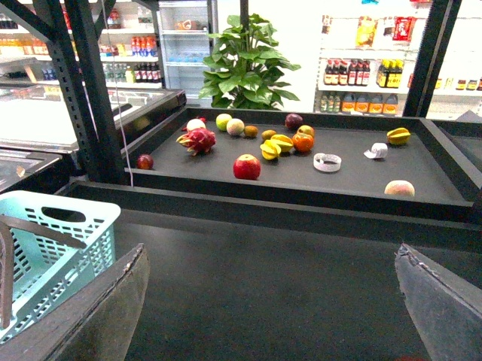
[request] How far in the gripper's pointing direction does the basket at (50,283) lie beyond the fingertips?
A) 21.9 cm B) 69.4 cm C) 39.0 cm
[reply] A) 21.9 cm
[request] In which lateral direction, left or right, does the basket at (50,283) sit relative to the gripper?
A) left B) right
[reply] A) left
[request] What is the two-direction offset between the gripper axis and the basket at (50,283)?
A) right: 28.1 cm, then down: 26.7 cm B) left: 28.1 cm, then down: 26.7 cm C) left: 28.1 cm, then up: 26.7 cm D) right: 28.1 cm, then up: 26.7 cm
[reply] B) left: 28.1 cm, then down: 26.7 cm
